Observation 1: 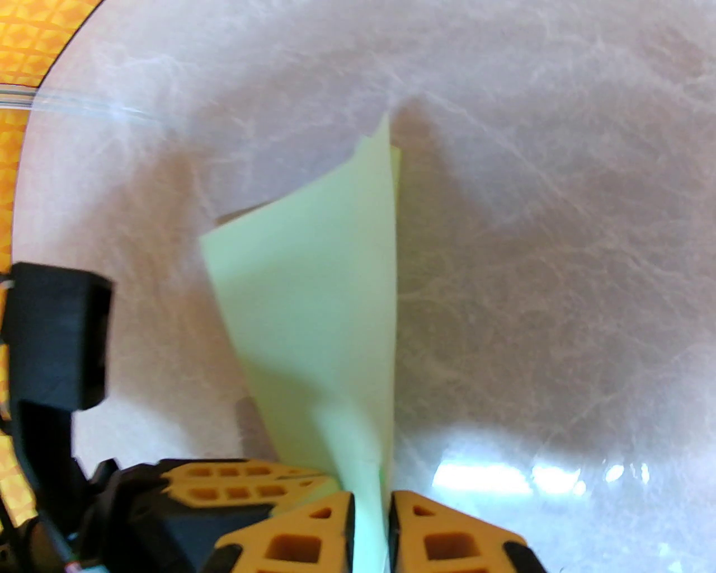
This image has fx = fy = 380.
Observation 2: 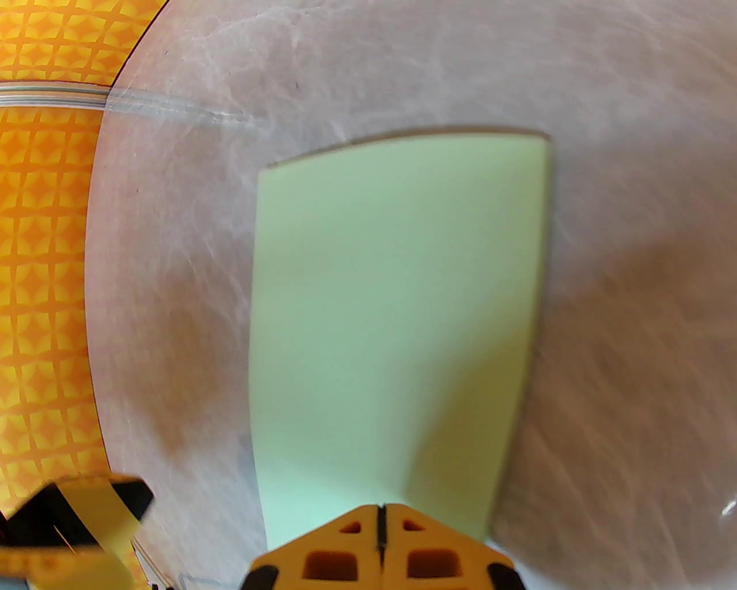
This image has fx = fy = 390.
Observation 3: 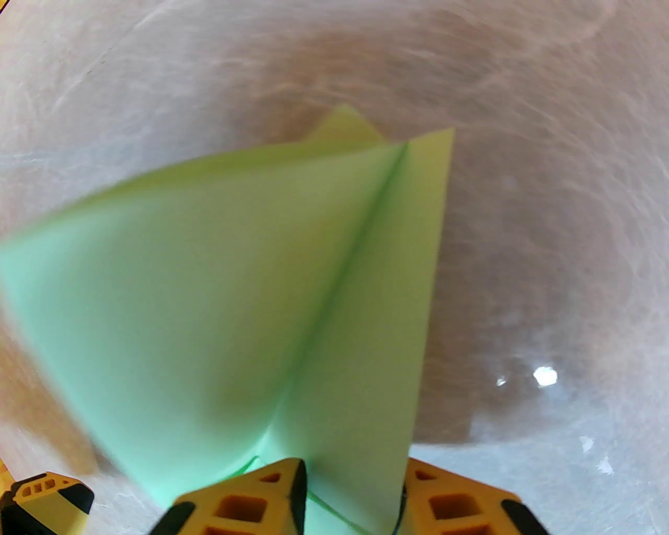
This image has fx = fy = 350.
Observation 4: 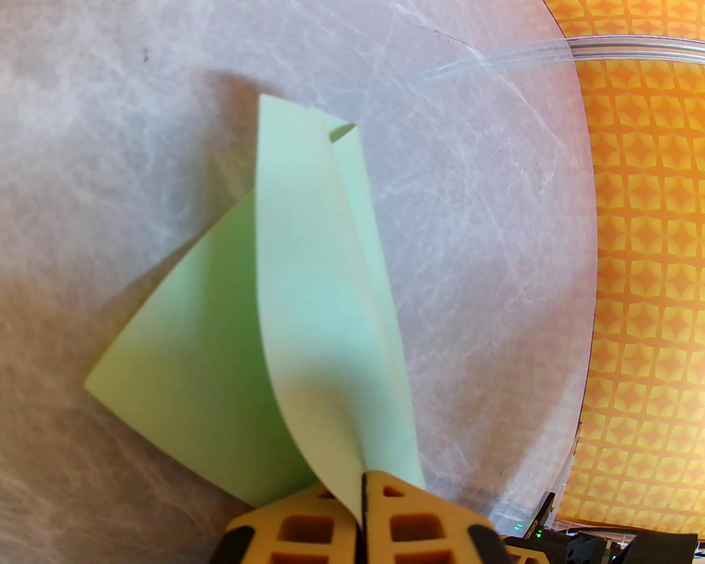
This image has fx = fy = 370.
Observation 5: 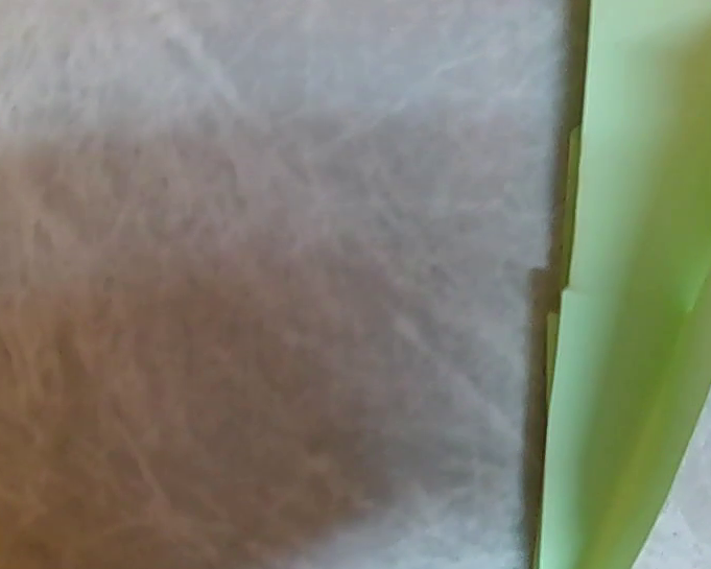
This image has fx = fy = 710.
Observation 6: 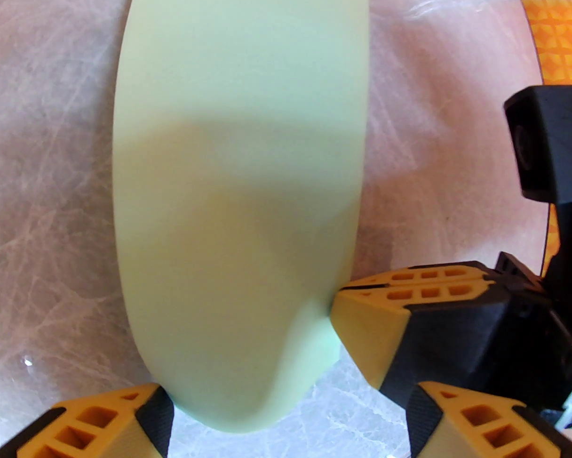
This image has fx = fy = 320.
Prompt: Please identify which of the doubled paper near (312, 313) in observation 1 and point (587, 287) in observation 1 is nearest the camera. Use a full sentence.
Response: Between the doubled paper near (312, 313) in observation 1 and point (587, 287) in observation 1, the one closer to the camera is point (587, 287) in observation 1.

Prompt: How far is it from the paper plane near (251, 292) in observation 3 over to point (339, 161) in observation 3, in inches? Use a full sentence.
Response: Going straight from the paper plane near (251, 292) in observation 3 to point (339, 161) in observation 3 covers 1.5 inches.

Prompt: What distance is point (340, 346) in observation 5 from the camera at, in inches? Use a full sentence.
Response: The range from the camera to point (340, 346) in observation 5 is 4.8 inches.

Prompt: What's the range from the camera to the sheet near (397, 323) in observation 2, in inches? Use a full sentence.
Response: The sheet near (397, 323) in observation 2 sits 4.1 inches from the camera.

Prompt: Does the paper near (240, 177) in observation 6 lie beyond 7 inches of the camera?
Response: No

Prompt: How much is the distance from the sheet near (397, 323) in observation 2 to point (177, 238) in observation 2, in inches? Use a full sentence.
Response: distance from the sheet near (397, 323) in observation 2 to point (177, 238) in observation 2 is roughly 6.1 inches

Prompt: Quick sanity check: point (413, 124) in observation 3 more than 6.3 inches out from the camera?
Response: No

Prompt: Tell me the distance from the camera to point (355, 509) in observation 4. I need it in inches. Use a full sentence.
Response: Point (355, 509) in observation 4 is at a depth of 2.6 inches.

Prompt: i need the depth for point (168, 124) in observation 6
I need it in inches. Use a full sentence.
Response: The estimated depth of point (168, 124) in observation 6 from the camera is 3.3 inches.

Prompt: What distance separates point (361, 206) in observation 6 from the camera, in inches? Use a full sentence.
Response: In camera coordinates, point (361, 206) in observation 6 has a depth of 5.2 inches.

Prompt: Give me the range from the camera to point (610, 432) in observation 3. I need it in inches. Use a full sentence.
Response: The distance from the camera to point (610, 432) in observation 3 is 3.5 inches.

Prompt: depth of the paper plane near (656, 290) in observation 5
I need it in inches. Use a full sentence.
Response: The estimated depth of the paper plane near (656, 290) in observation 5 from the camera is 6.1 inches.

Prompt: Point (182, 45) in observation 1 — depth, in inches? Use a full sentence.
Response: Point (182, 45) in observation 1 is at a depth of 6.1 inches.

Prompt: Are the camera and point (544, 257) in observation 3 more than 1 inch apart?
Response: Yes

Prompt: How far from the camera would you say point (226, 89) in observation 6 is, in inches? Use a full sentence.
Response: Point (226, 89) in observation 6 lies at roughly 3.6 inches from the camera.

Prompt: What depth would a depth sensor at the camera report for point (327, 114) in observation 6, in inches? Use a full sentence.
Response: The photo places point (327, 114) in observation 6 at a depth of 4.6 inches.

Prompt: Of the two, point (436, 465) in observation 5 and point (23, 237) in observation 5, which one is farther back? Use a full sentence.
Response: From the camera's viewpoint, the farther of point (436, 465) in observation 5 and point (23, 237) in observation 5 is point (436, 465) in observation 5.

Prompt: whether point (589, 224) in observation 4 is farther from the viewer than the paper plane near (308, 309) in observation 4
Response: Yes

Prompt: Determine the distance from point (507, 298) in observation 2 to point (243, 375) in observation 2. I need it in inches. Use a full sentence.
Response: A straight line from point (507, 298) in observation 2 to point (243, 375) in observation 2 would be 4.5 inches long.

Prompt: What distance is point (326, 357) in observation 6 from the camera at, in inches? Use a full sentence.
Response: The distance between the lens and point (326, 357) in observation 6 is 5.3 inches.

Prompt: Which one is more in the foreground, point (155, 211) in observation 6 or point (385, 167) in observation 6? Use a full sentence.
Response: Depth-wise, of point (155, 211) in observation 6 and point (385, 167) in observation 6, the nearer is point (155, 211) in observation 6.

